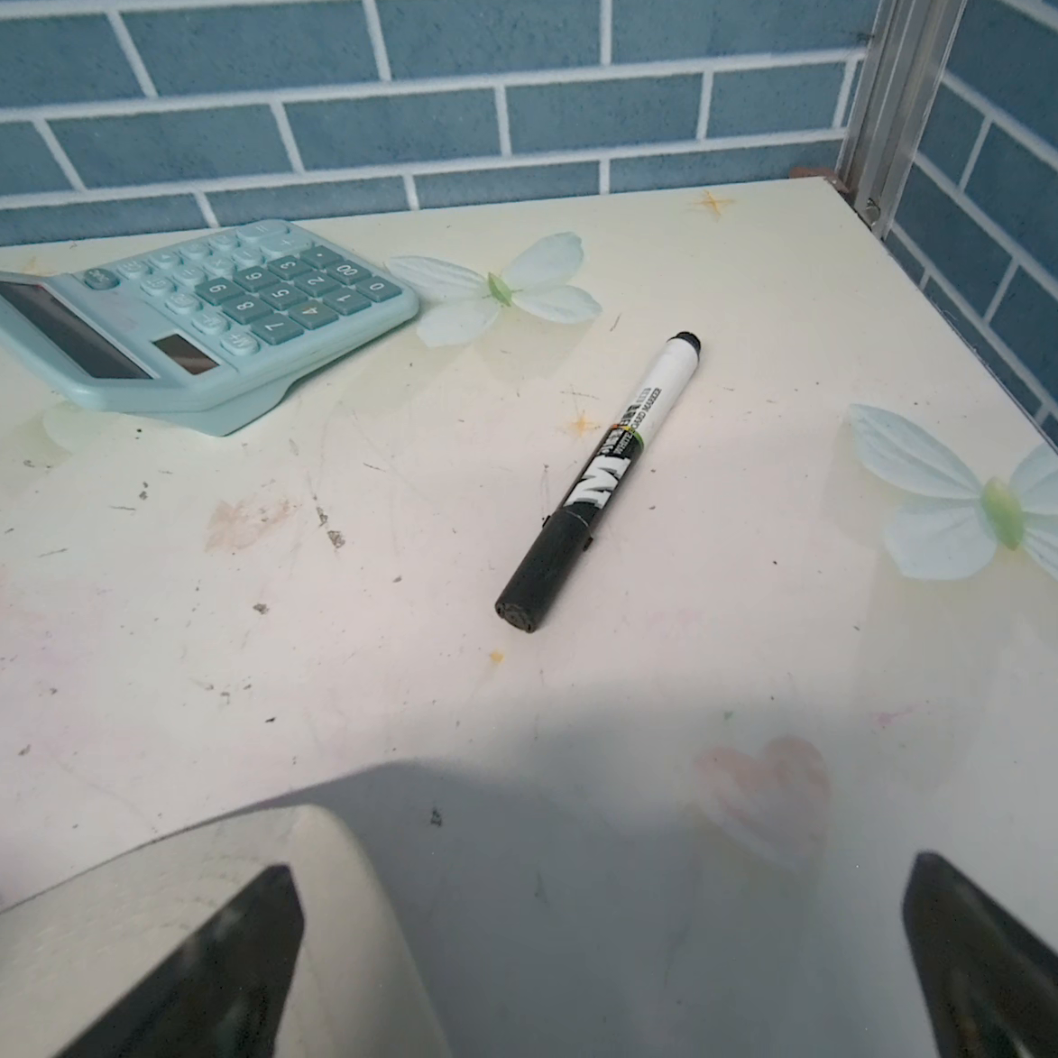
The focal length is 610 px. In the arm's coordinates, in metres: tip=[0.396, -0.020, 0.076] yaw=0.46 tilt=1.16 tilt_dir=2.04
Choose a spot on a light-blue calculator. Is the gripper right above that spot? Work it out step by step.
Light-blue calculator: at (181, 312)
Going straight down, the gripper lands at: (593, 954)
Error right in the image ≈ -0.175 m
Error up in the image ≈ 0.210 m
Image right, in the arm's axes = (cos(yaw), sin(yaw)) = (cos(0.46), sin(0.46)) = (0.896, 0.444)
Image up, in the arm's axes = (-sin(yaw), cos(yaw)) = (-0.444, 0.896)
Move = error right * image right + error up * image up = -0.175 * (0.896, 0.444) + 0.210 * (-0.444, 0.896) = (-0.250, 0.110) m
Target = tip + move = (0.396, -0.020) + (-0.250, 0.110) = (0.146, 0.090) m
Distance to move = sqrt((-0.250)^2 + 0.110^2) = 0.273 m
Lined up (within 0.02 m)? 0.273 >= 0.02, so no
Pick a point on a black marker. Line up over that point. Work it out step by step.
Black marker: at (600, 483)
Going straight down, the gripper lands at: (593, 954)
Error right in the image ≈ 0.002 m
Error up in the image ≈ 0.133 m
Image right, in the arm's axes = (cos(yaw), sin(yaw)) = (cos(0.46), sin(0.46)) = (0.896, 0.444)
Image up, in the arm's axes = (-sin(yaw), cos(yaw)) = (-0.444, 0.896)
Move = error right * image right + error up * image up = 0.002 * (0.896, 0.444) + 0.133 * (-0.444, 0.896) = (-0.057, 0.120) m
Target = tip + move = (0.396, -0.020) + (-0.057, 0.120) = (0.339, 0.100) m
Distance to move = sqrt((-0.057)^2 + 0.120^2) = 0.133 m
Lined up before moving (within 0.02 m)? 0.133 >= 0.02, so no
